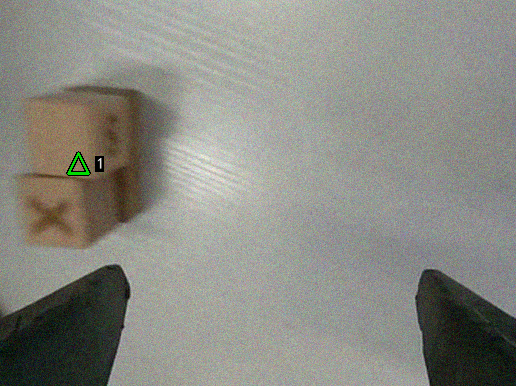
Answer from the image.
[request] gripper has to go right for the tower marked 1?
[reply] no
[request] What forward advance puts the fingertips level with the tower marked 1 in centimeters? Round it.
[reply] ~7 cm
